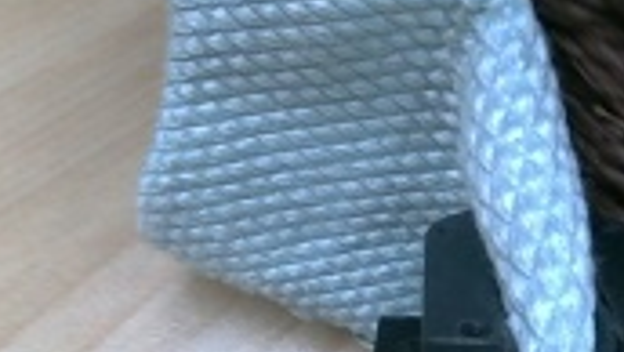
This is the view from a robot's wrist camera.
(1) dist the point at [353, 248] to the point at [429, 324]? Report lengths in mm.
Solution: roughly 30 millimeters
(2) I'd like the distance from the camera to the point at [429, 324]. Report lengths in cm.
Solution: It's about 7.9 centimeters away.
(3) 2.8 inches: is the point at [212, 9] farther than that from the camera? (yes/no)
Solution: yes
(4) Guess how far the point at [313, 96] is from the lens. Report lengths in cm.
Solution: 9.9 centimeters from the camera.
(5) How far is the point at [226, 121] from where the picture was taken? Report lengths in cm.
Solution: Depth: 10.2 centimeters.
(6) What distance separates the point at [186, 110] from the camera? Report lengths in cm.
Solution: Close to 10.2 centimeters.
